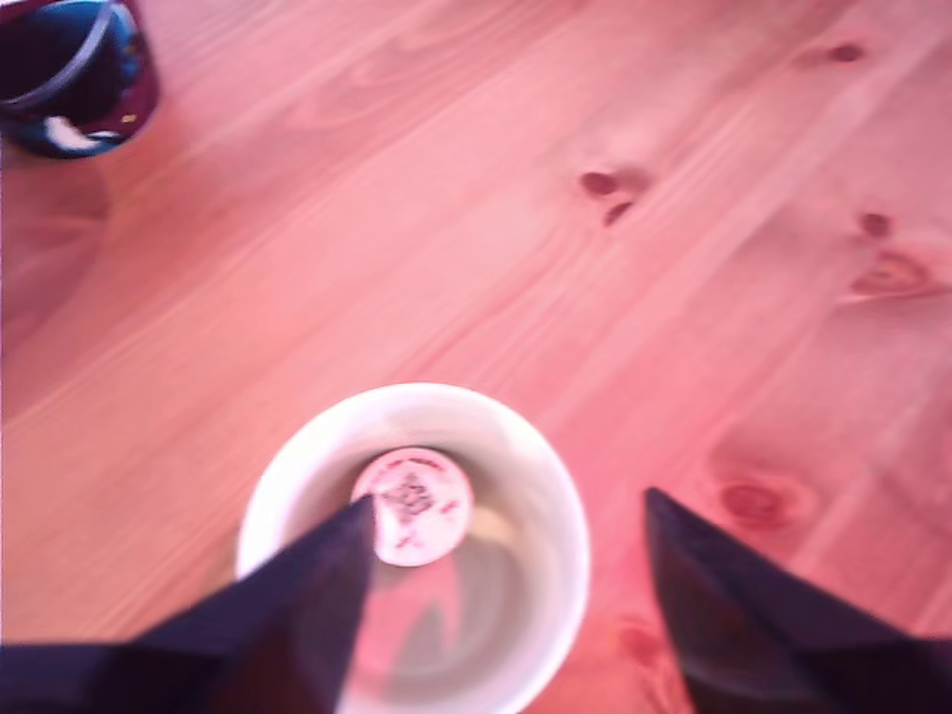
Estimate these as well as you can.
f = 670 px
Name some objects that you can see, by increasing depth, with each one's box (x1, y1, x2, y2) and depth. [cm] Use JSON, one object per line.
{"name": "round white bottle cap", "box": [351, 448, 473, 567], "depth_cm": 19.7}
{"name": "white bowl", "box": [237, 384, 591, 714], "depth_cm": 22.1}

